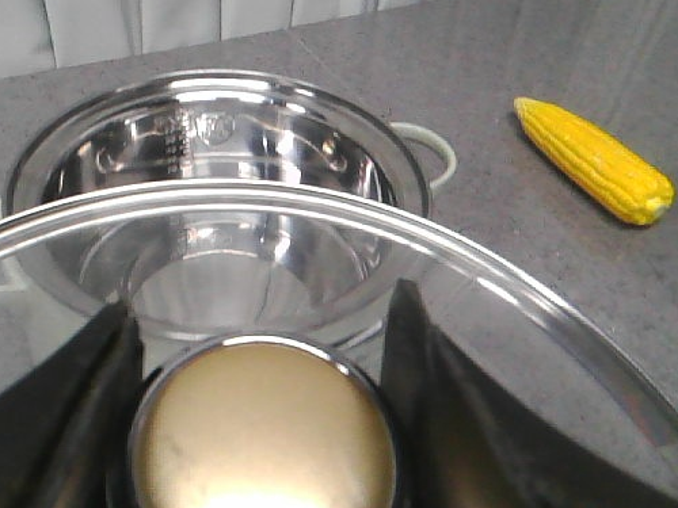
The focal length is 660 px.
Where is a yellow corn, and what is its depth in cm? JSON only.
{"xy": [593, 157], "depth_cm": 57.3}
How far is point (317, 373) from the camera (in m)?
0.103
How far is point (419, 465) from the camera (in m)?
0.097
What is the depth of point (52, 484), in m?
0.077
